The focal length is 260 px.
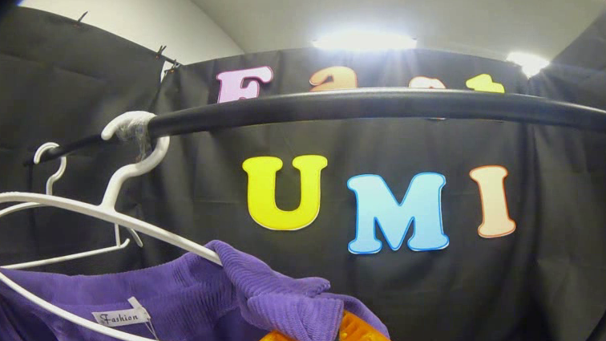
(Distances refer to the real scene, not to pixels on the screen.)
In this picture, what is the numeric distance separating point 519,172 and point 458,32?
2508mm

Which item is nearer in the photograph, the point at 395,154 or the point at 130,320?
the point at 130,320

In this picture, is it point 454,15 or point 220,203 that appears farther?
point 454,15

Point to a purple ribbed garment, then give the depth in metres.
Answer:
(170, 312), 0.140 metres

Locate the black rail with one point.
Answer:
(402,106)

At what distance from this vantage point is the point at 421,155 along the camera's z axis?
0.862 meters

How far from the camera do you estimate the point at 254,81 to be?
1.084m

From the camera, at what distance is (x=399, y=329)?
649mm

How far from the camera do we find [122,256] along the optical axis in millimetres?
779

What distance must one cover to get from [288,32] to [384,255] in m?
2.997

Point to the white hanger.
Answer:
[76,205]

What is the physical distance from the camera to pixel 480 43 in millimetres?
2230

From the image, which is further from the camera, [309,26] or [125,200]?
[309,26]

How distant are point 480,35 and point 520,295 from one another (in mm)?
3045

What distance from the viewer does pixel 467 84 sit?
918 mm

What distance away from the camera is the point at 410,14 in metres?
2.128

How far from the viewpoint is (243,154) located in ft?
3.270

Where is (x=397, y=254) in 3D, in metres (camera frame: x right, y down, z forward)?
(0.304, 0.308, 0.752)

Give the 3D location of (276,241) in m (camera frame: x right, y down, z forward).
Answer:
(-0.093, 0.279, 0.857)

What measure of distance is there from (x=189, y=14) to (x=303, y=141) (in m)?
2.019
